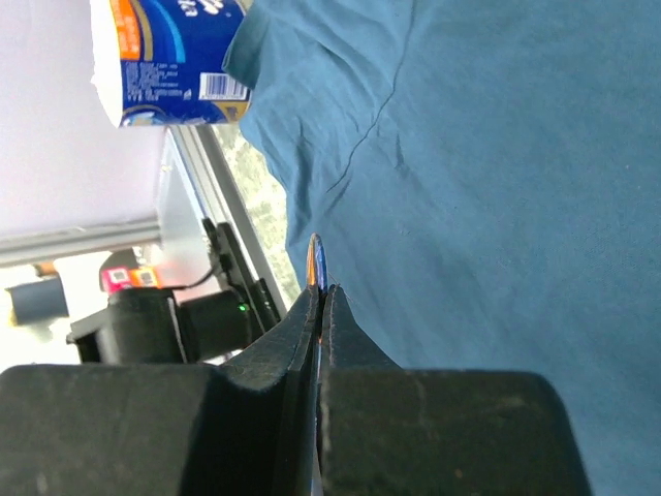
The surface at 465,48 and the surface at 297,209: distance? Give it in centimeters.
15.9 centimeters
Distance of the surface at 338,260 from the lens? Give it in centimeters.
26.9 centimeters
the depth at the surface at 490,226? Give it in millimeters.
179 millimeters
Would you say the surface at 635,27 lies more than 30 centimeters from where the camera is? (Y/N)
N
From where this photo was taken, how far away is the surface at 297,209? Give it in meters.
0.295 meters
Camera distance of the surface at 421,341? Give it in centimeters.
22.3 centimeters
